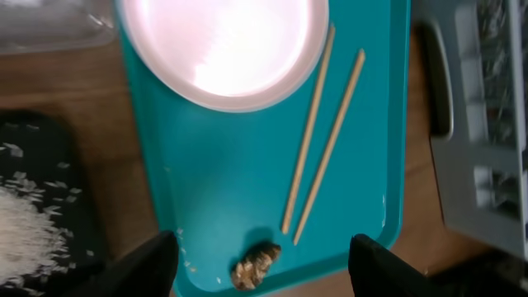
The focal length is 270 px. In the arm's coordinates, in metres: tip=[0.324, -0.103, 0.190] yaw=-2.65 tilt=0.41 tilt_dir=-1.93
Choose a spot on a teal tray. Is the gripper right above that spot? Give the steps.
Teal tray: pixel (220, 156)
Where the gripper would land: (205, 147)
Error right in the picture: about 0.015 m
Error up in the picture: about -0.009 m
Picture right, in the arm's axes = (cos(yaw), sin(yaw)) = (cos(-2.65), sin(-2.65)) = (-0.882, -0.472)
Picture up, in the arm's axes = (-sin(yaw), cos(yaw)) = (0.472, -0.882)
Move = error right * picture right + error up * picture up = 0.015 * (-0.882, -0.472) + (-0.009) * (0.472, -0.882) = (-0.017, 0.001) m
New position = tip + move = (0.324, -0.103) + (-0.017, 0.001) = (0.307, -0.102) m
Length of the move = sqrt((-0.017)^2 + 0.001^2) = 0.017 m
Lined up (within 0.02 m)? 0.017 < 0.02, so yes
